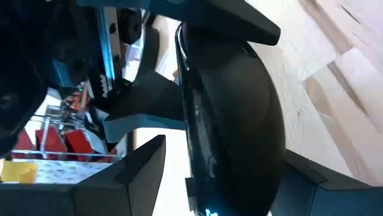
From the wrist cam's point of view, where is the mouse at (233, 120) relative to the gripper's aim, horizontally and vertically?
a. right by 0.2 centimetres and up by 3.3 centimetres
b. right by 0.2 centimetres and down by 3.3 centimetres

a

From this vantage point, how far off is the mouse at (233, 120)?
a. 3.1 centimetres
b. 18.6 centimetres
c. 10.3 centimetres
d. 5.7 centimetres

d

